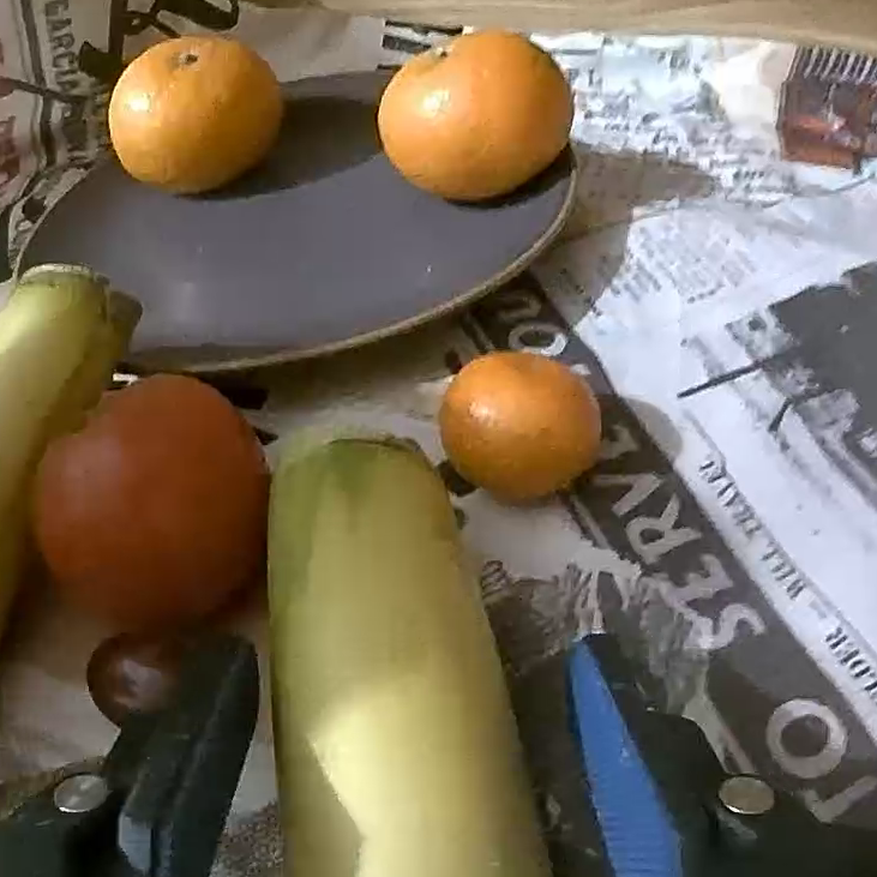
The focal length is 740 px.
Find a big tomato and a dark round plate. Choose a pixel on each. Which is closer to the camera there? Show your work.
Big tomato: at (154, 500), depth ~ 12.5 cm
Dark round plate: at (298, 254), depth ~ 23.3 cm
Comparison: 12.5 < 23.3
Closer to the camera: big tomato
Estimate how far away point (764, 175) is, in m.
0.255
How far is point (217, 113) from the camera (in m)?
0.234
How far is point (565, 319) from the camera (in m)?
0.200
